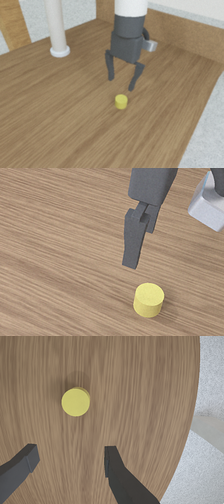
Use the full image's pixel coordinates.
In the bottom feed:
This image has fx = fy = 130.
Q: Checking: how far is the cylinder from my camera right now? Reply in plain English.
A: Approximately 0.186m.
